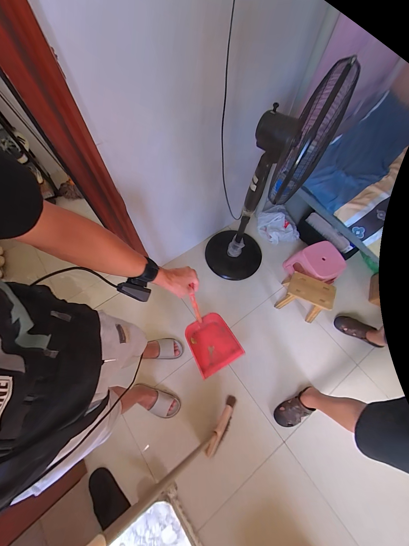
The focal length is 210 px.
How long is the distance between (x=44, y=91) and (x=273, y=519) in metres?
1.769

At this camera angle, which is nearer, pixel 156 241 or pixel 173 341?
pixel 173 341

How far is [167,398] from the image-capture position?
1105 millimetres

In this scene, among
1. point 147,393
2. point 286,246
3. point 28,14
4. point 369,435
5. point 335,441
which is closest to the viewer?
point 28,14

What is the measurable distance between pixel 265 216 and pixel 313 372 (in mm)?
1080

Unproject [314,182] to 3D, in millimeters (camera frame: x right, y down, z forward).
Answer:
(610, -501, 1177)

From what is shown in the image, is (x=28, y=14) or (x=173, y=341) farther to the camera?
(x=173, y=341)

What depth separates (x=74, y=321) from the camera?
0.387 metres

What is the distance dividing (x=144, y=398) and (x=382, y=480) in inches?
49.49

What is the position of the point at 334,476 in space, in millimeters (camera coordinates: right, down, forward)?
(698, 1092, 1142)

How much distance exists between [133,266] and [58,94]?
0.422 meters

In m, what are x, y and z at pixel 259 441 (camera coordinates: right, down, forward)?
(0.285, 0.879, 1.113)

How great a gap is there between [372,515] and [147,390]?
1220 millimetres

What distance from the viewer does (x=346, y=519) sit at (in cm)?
102.5

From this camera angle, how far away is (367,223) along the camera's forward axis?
104.9cm

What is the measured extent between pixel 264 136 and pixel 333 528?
1772 millimetres

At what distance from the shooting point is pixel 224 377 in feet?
4.397

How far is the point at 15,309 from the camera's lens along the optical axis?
0.766 feet

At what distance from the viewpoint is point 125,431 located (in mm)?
1112

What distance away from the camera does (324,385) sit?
1.176 metres

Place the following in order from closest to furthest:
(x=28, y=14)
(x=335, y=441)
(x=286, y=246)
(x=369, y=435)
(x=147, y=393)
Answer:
(x=28, y=14) < (x=369, y=435) < (x=147, y=393) < (x=335, y=441) < (x=286, y=246)

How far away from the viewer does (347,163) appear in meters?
1.173

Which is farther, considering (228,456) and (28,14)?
(228,456)
